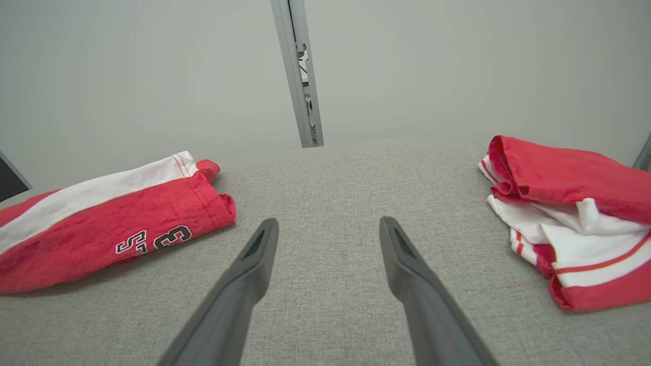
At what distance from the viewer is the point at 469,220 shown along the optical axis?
0.746ft

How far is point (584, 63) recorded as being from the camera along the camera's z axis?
535mm

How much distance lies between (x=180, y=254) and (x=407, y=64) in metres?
0.58

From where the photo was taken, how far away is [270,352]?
0.514ft

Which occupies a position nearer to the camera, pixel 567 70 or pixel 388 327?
pixel 388 327

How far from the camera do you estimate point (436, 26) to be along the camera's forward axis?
528 millimetres

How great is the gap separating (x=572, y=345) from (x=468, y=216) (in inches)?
4.54

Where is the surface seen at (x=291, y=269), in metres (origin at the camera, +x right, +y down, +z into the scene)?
(-0.027, 0.072, 0.206)

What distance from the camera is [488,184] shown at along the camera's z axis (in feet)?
0.88

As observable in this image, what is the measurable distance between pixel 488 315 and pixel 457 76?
0.57m

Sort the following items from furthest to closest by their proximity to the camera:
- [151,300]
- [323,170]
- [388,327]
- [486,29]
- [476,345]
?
1. [486,29]
2. [323,170]
3. [151,300]
4. [388,327]
5. [476,345]

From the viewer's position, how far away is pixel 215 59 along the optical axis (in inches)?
22.92

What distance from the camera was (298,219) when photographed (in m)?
0.26

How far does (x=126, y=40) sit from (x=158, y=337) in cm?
67.3

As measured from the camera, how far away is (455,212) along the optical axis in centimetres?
23.8

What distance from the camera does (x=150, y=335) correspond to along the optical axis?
0.573 feet

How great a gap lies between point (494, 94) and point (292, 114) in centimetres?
49.8

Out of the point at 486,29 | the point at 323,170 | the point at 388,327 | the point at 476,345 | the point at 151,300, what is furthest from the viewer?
the point at 486,29

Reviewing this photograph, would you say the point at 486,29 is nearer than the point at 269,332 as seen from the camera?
No

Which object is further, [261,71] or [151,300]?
[261,71]

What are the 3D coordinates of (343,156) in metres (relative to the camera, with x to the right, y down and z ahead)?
(0.028, -0.039, 0.376)

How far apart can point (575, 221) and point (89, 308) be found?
390 mm

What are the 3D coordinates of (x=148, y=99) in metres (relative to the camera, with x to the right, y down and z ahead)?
(-0.452, -0.211, 0.632)
